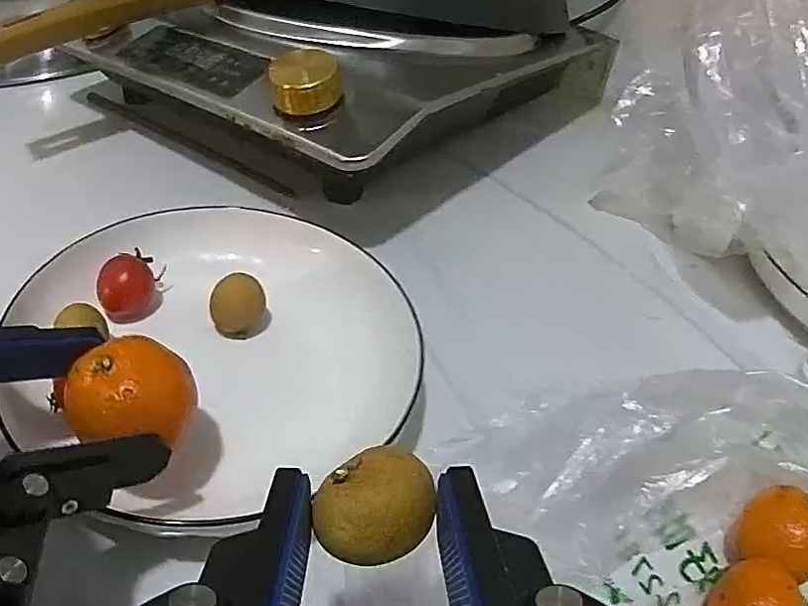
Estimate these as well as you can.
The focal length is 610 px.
the brownish-yellow fruit @ (372, 505) aperture needed: 0.027 meters
the brownish-yellow fruit @ (372, 505) depth estimate: 0.114 meters
